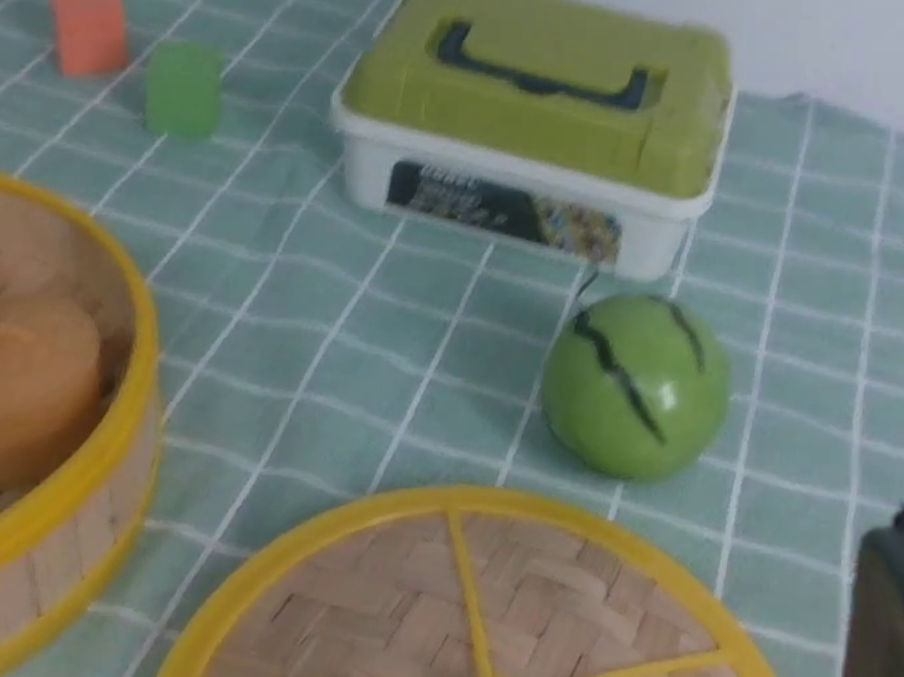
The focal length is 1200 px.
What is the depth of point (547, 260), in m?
0.64
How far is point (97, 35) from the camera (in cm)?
72.7
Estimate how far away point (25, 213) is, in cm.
52.6
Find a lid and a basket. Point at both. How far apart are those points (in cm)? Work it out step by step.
Lid: pixel (370, 637), depth ≈ 41.7 cm
Basket: pixel (25, 571), depth ≈ 40.5 cm
Difference in the image plane ≈ 11.7 cm
Depth difference = 41.7 - 40.5 = 1.2 cm
Total distance = √(difference in the image plane² + depth difference²) = √(11.7² + 1.2²) = 11.8 cm
